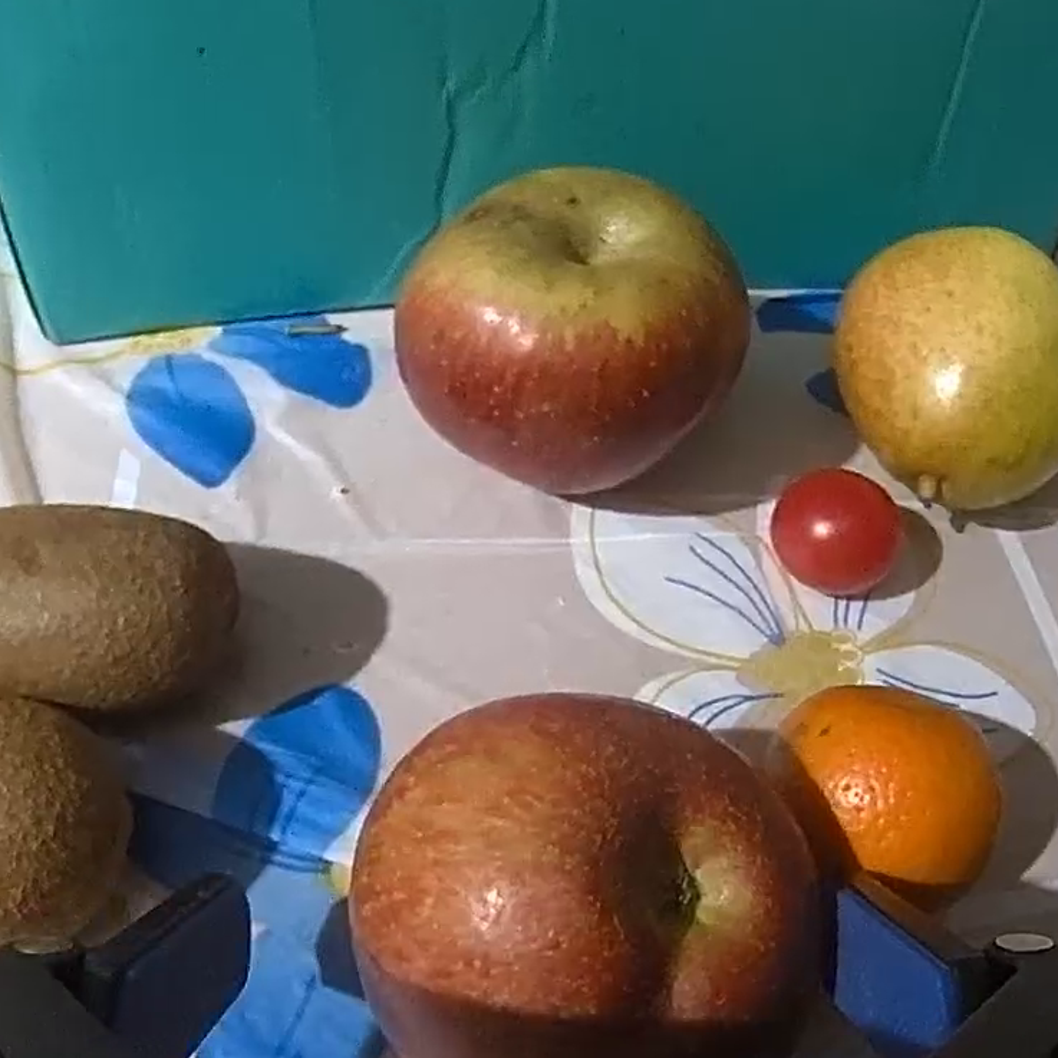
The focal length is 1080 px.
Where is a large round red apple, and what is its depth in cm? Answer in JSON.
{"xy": [582, 900], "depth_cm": 11.7}
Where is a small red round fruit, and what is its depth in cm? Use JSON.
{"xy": [837, 531], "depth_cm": 20.8}
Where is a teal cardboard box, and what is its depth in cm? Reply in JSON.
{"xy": [263, 13], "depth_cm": 19.0}
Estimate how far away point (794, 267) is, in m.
0.27
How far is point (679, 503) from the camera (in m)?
0.23
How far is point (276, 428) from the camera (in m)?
0.24
